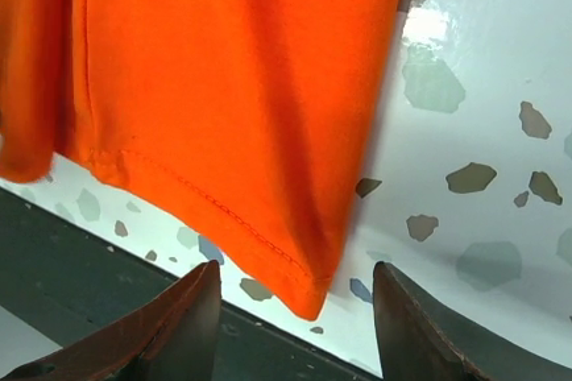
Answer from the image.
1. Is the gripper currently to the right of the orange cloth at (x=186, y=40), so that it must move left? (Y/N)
Y
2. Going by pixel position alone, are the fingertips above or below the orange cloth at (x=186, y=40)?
In the photo, the fingertips are below the orange cloth at (x=186, y=40).
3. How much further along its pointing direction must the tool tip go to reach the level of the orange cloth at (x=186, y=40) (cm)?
About 6.4cm, forward only.
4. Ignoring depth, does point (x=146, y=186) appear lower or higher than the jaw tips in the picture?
In the picture, point (x=146, y=186) appears higher than the jaw tips.
